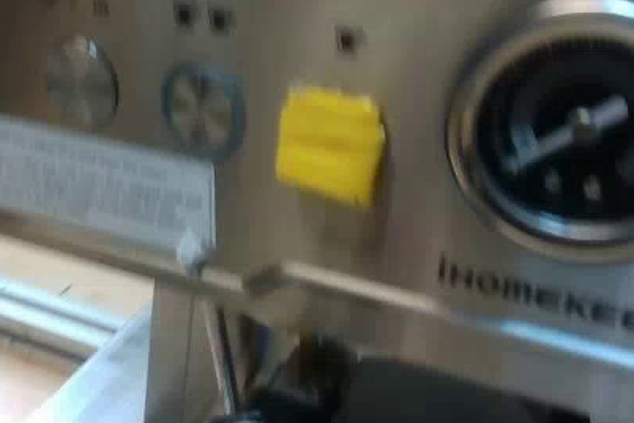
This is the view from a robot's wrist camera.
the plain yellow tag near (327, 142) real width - 2cm
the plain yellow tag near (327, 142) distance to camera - 19cm
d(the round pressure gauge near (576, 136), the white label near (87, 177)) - 11cm
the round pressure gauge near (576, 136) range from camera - 17cm
